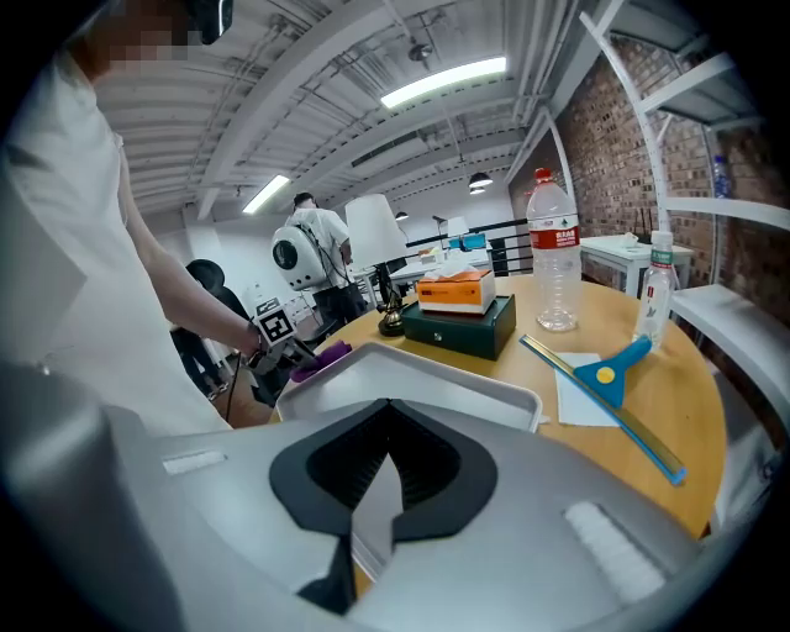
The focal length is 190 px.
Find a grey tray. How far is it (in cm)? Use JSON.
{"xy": [374, 372], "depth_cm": 37.4}
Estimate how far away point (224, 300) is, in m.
0.546
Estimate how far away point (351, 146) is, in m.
2.475
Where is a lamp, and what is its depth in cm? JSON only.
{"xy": [374, 237], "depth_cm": 43.6}
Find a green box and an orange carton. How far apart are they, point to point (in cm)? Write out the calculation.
Green box: at (473, 335), depth ~ 33.3 cm
Orange carton: at (464, 293), depth ~ 35.0 cm
Difference across the image ~ 8.1 cm
Depth difference = 35.0 - 33.3 = 1.7 cm
Total distance = sqrt(difference across the image**2 + depth difference**2) = sqrt(8.1**2 + 1.7**2) = 8.3 cm
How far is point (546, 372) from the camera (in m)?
0.249
